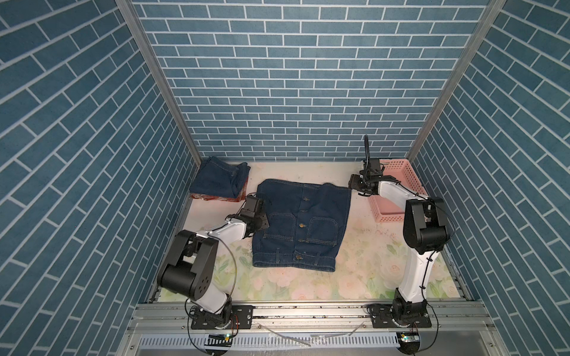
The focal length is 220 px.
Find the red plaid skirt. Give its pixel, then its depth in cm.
(237, 199), 105.1 cm
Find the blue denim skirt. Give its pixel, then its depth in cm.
(215, 177), 106.0 cm
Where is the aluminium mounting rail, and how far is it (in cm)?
(146, 319), 76.2 cm
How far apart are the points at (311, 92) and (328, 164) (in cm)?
40.9
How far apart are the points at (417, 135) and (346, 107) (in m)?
0.44
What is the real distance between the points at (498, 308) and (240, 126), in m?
1.24
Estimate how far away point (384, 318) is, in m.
0.75
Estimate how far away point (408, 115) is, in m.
1.06
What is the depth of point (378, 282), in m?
0.84
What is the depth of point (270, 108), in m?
1.02
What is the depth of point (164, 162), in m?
0.95
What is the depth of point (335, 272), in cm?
85.5
